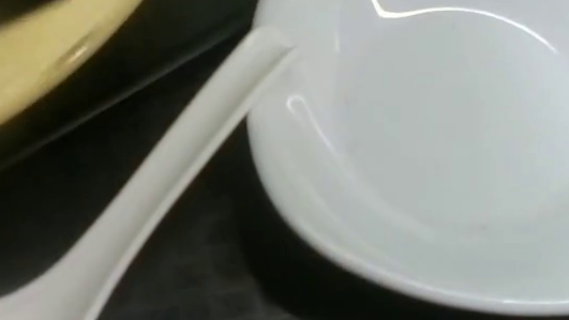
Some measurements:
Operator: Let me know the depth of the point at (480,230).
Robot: ~27.1 centimetres
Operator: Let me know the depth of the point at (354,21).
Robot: ~28.7 centimetres
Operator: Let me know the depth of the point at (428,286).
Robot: ~23.8 centimetres
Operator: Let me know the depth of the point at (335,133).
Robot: ~27.6 centimetres
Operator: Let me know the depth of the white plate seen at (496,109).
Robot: ~28.8 centimetres
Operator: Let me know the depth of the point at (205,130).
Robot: ~24.6 centimetres
